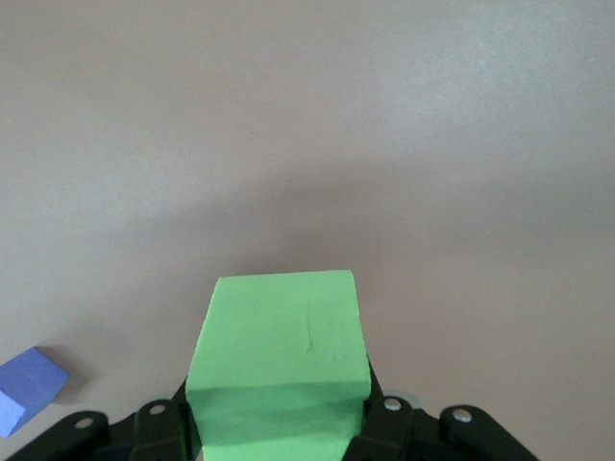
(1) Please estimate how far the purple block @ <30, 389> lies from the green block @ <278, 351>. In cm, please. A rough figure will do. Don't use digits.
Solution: Forty-three centimetres
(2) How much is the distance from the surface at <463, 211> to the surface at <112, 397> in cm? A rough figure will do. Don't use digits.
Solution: Forty-five centimetres
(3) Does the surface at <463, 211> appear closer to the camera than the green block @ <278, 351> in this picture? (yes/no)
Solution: No
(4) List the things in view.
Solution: A green block, a blue block and a black gripper are in view, over a plain grey surface.
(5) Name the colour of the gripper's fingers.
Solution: Black
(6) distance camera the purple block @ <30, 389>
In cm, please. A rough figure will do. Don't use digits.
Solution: Forty-one centimetres
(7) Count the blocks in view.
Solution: Two
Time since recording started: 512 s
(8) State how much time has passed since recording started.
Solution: 512 s
